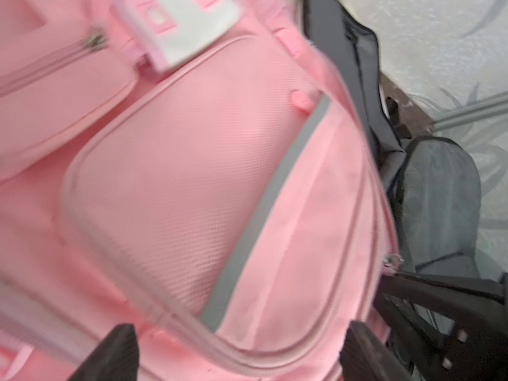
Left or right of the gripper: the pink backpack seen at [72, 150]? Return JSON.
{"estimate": "left"}
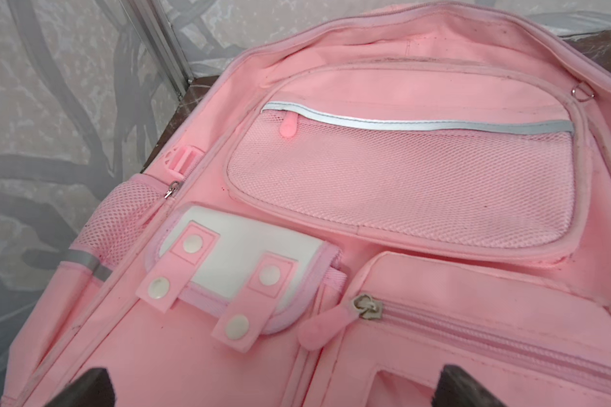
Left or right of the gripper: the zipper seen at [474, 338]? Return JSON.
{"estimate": "right"}
